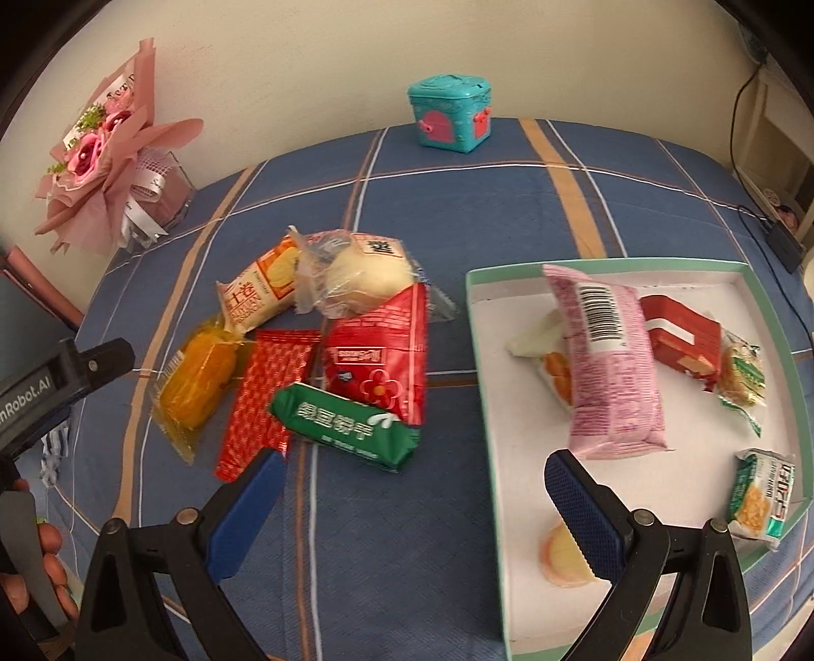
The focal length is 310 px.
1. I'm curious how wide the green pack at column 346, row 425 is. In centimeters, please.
2.4 cm
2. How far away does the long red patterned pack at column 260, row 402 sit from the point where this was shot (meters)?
0.196 m
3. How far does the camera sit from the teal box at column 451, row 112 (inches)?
10.0 in
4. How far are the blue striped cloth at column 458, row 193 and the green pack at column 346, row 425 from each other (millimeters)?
230 mm
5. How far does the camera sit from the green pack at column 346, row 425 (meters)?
0.146 m
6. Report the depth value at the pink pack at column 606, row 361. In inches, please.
4.8 in
